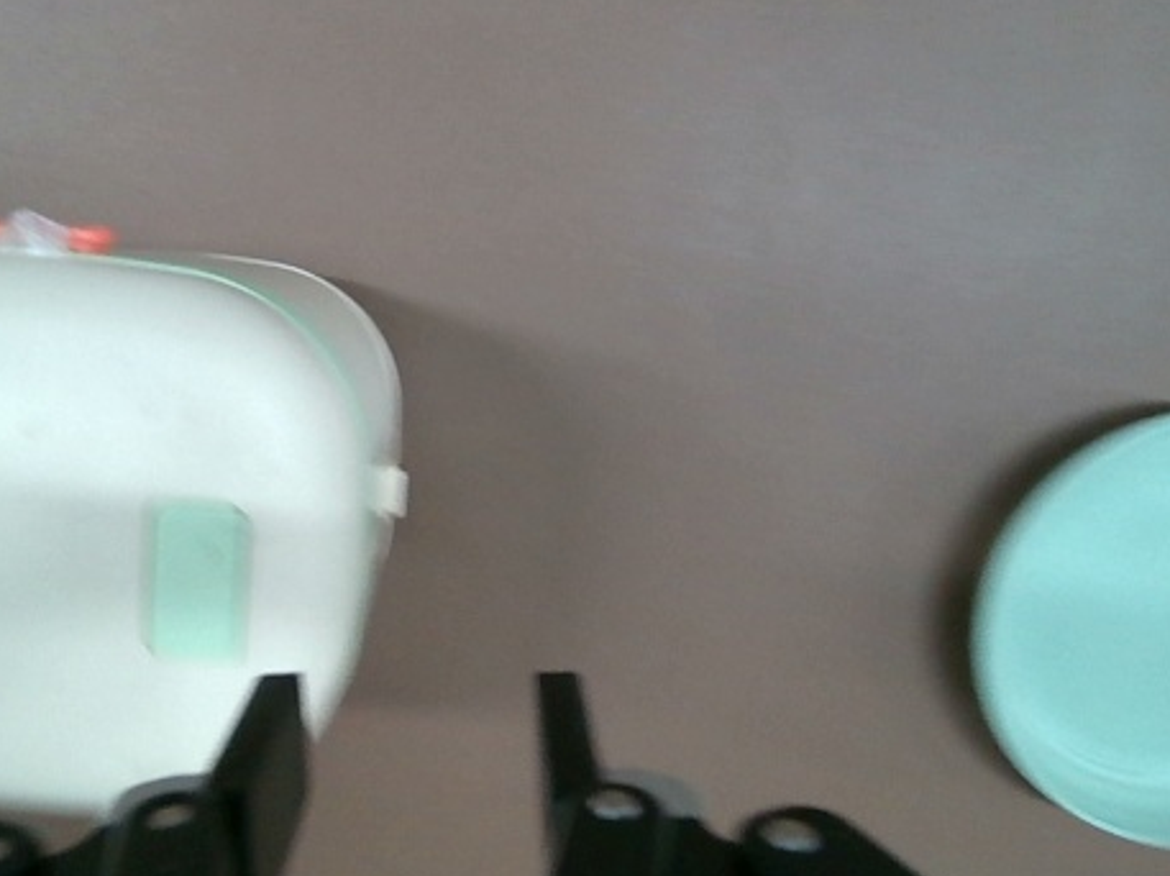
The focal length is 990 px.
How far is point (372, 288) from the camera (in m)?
0.43
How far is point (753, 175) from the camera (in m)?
0.42
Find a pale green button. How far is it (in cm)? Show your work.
Pixel: (203, 536)
Endpoints: (152, 577), (247, 582)
Size in the image = √((247 - 152)² + (582 - 577)²) = 95 px
Actual size ≈ 2.5 cm
Depth = focal length × actual size / size in the image = 990 × 2.5 / 95 = 26.1 cm
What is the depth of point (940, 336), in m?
0.43
